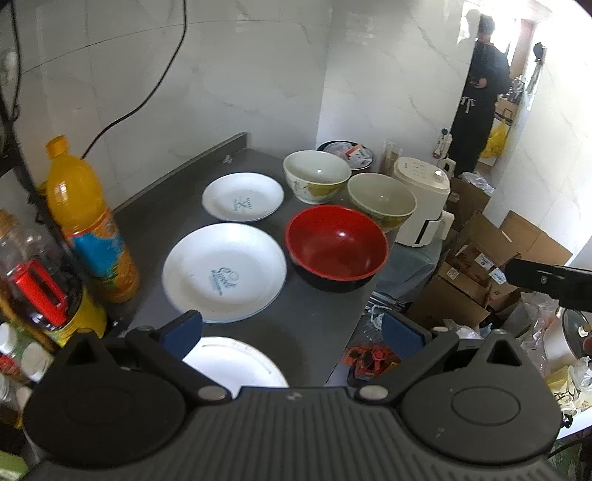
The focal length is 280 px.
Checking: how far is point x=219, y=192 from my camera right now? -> 0.607m
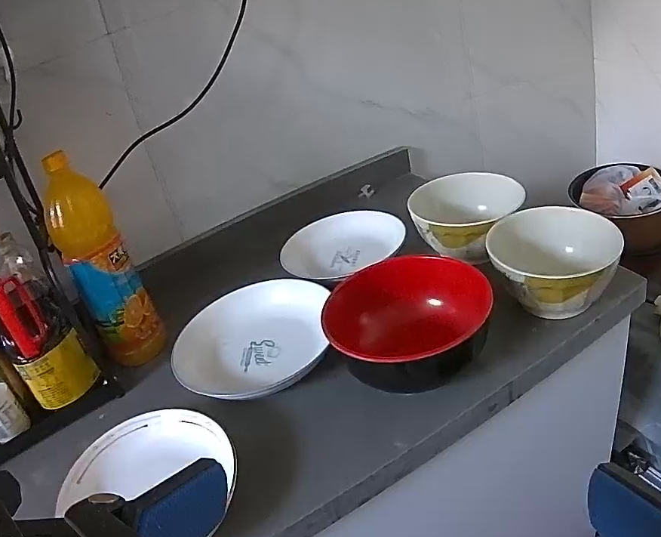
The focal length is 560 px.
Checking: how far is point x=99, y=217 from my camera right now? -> 0.619m
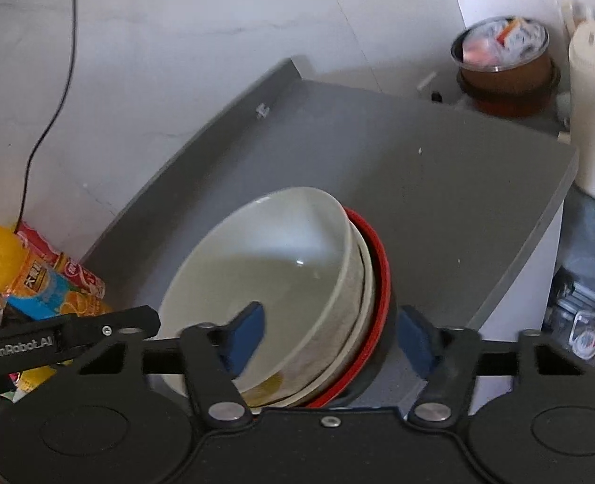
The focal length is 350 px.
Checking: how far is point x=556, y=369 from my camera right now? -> 0.065m
